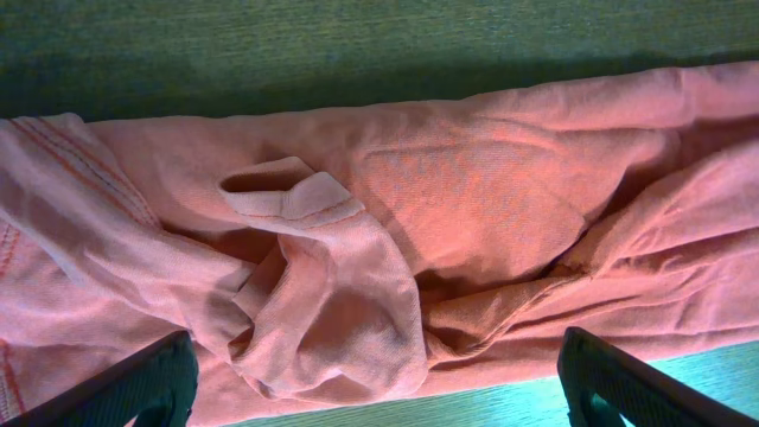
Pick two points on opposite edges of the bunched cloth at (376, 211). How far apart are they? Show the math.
Real size ≈ 11.7 cm
Endpoints: (369, 107), (391, 399)
Size in pixels = sqrt((391 - 369)^2 + (399 - 107)^2) = 293 px
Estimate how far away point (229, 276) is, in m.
0.149
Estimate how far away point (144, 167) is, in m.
0.133
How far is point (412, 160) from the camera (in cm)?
13.8
